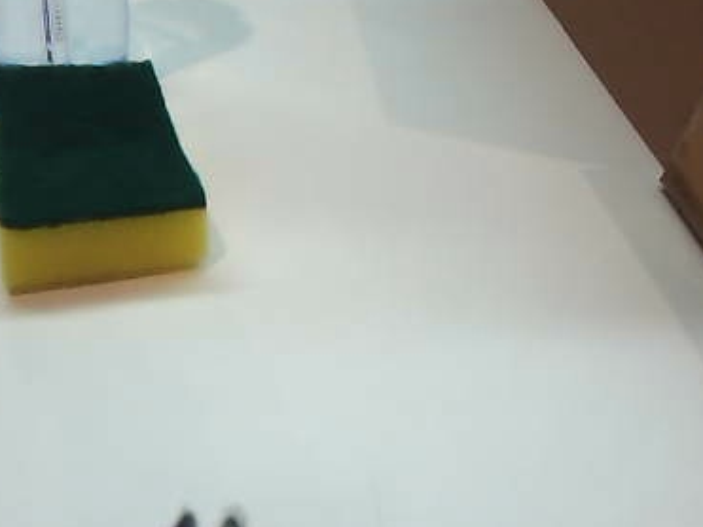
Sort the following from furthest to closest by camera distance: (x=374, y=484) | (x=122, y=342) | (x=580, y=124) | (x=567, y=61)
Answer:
(x=567, y=61)
(x=580, y=124)
(x=122, y=342)
(x=374, y=484)

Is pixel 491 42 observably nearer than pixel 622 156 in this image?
No

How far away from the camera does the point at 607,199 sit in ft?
1.252

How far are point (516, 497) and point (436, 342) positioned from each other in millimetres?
61

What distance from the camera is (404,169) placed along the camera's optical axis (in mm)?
378

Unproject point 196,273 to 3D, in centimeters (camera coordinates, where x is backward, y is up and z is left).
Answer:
(-30.8, -0.4, 5.6)

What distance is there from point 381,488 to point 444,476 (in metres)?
0.020

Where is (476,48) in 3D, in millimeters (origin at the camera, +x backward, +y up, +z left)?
(-475, 119, -69)

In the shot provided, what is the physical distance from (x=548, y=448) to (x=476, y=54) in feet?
0.857

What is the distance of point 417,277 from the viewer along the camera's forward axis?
1.067 ft

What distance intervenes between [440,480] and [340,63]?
25.1 cm

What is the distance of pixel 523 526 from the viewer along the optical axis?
0.252 m

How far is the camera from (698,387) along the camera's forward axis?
30.4 cm

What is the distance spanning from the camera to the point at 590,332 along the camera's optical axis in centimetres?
31.6

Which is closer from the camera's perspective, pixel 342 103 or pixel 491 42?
pixel 342 103

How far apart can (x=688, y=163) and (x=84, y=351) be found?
0.256m

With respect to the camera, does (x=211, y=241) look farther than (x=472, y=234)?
No

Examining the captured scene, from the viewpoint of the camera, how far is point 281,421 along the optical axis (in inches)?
10.47

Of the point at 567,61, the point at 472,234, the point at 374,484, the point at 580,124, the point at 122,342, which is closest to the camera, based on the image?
the point at 374,484

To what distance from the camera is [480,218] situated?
1.174 feet

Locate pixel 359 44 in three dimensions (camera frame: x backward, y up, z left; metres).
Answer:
(-0.461, 0.119, -0.004)

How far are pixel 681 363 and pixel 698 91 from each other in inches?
5.07

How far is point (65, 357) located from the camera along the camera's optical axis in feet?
0.891
